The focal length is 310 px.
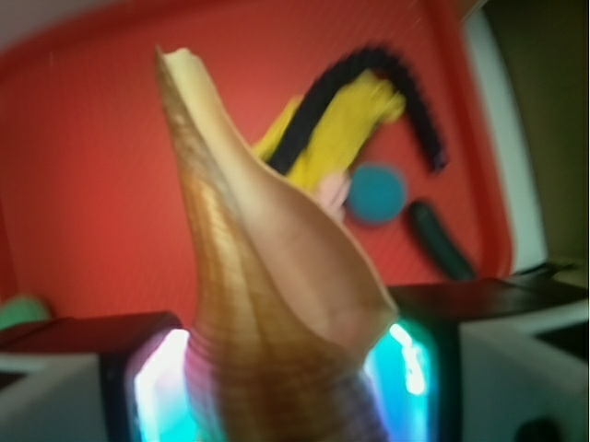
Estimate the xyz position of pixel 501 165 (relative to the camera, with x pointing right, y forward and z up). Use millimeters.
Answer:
(176, 232, 48)

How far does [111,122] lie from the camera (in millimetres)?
226

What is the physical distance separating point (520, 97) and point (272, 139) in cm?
20.4

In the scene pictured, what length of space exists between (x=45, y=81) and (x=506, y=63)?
0.373 meters

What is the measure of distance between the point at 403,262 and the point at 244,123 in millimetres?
158

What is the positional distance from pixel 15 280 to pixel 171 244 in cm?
13.6

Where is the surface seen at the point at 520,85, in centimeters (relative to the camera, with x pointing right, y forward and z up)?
(19.0, 22.1, 11.1)

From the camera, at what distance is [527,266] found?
0.234 meters

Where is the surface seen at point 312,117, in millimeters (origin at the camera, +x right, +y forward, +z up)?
(21, 196, 70)

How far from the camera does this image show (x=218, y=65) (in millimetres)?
226

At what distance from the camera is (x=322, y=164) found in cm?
19.8

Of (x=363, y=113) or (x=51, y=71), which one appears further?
(x=51, y=71)

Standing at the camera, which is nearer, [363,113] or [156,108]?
[363,113]

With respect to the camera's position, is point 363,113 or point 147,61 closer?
point 363,113

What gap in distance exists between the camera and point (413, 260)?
0.227 m

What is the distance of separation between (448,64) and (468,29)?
0.144 ft

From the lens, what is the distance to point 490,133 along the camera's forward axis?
216mm

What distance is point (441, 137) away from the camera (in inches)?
8.60

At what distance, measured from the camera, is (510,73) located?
22.7cm

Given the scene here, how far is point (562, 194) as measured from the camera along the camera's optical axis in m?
0.210

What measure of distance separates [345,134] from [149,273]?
0.172 m
